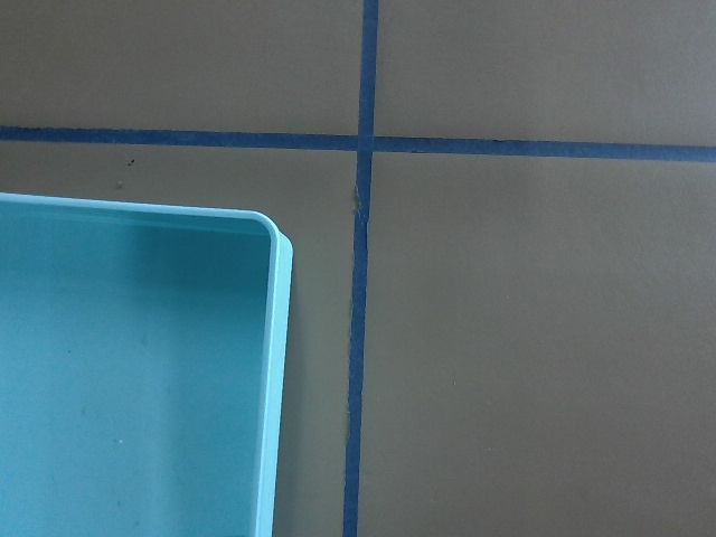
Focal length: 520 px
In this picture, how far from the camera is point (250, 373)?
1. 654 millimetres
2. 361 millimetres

2.

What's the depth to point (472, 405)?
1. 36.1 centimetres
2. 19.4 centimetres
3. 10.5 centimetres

1.

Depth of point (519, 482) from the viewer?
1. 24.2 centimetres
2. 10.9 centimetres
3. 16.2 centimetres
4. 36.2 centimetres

4.

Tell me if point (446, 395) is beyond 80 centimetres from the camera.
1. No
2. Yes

1.

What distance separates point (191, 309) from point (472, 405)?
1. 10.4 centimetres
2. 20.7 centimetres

2.

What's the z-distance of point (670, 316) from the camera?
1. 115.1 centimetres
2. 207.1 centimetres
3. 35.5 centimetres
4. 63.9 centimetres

3.

